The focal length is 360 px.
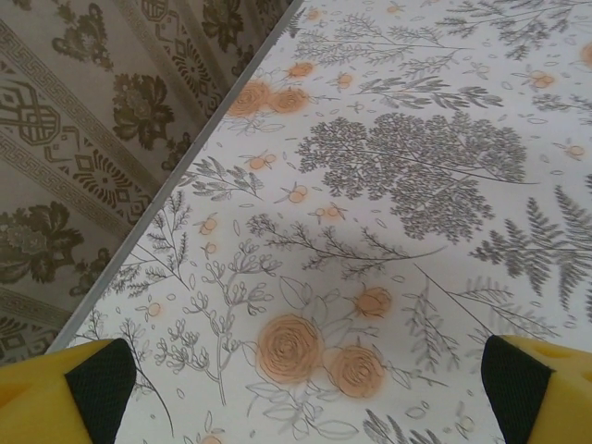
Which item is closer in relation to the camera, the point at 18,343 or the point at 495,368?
the point at 495,368

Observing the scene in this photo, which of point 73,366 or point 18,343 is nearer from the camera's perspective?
point 73,366

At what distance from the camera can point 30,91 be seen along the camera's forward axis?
237mm

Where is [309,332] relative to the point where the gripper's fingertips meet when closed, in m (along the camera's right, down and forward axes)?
(0.004, 0.030, 0.116)

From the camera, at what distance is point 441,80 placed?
282 mm

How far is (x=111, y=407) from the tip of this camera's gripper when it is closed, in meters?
0.048

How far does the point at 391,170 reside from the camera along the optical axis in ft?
0.824

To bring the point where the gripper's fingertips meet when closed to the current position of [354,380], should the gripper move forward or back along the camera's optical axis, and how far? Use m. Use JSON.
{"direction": "forward", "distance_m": 0.098}

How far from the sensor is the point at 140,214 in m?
0.348

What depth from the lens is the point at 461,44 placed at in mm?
295

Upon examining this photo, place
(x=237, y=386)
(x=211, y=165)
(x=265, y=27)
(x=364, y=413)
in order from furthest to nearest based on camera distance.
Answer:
(x=265, y=27), (x=211, y=165), (x=237, y=386), (x=364, y=413)

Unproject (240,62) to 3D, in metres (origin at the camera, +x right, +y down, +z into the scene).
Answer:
(-0.068, -0.187, 0.418)

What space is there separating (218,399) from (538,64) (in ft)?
1.051

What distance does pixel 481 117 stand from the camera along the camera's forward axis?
0.255 metres

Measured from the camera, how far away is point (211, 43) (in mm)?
371

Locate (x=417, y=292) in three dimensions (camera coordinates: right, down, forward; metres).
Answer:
(0.068, 0.040, 0.207)

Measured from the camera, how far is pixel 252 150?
29.1 cm

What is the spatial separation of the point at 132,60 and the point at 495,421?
1.150 ft

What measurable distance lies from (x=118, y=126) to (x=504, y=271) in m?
0.307

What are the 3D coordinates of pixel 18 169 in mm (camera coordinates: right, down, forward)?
(-192, -36, 243)

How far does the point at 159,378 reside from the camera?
0.217 metres

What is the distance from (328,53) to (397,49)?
2.40 inches

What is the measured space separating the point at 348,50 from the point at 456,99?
0.368 ft

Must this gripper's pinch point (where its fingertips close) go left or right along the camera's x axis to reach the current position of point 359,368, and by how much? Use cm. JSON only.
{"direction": "right", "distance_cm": 3.1}

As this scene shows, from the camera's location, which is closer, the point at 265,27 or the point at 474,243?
the point at 474,243

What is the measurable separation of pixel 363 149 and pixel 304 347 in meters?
0.146

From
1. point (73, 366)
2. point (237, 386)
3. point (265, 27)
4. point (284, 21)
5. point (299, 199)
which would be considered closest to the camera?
point (73, 366)
